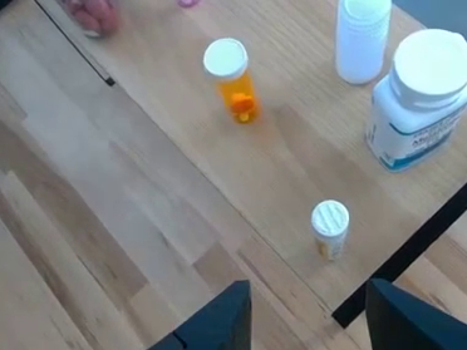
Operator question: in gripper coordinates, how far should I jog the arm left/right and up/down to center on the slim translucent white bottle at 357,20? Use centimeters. 3.7 to the right, 8.6 up
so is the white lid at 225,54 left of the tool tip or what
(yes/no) Yes.
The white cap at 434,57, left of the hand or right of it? right
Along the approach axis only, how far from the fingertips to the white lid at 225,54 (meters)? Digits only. 0.169
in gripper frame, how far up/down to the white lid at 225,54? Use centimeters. 6.7 up
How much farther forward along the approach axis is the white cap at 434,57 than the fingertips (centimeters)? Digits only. 12.3
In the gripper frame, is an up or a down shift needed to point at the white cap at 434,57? up
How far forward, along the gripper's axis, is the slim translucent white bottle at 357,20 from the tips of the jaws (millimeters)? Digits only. 175
